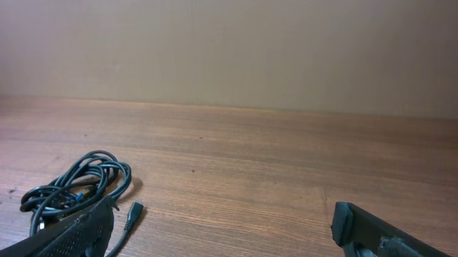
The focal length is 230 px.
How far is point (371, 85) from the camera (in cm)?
54.1
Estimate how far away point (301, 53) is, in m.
0.540
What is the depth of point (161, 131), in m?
0.521
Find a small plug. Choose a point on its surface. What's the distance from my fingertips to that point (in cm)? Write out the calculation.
Where the fingertips would meet: at (226, 213), depth ≈ 9.5 cm
Small plug: at (136, 210), depth ≈ 31.0 cm
Forward = object depth - fingertip depth = 31.0 - 9.5 = 21.5 cm
Right of the fingertips ≈ -12.1 cm
Down from the fingertips ≈ 7.7 cm
Straight-line distance = √(forward² + right² + down²) = √(21.5² + (-12.1)² + 7.7²) = 25.8 cm
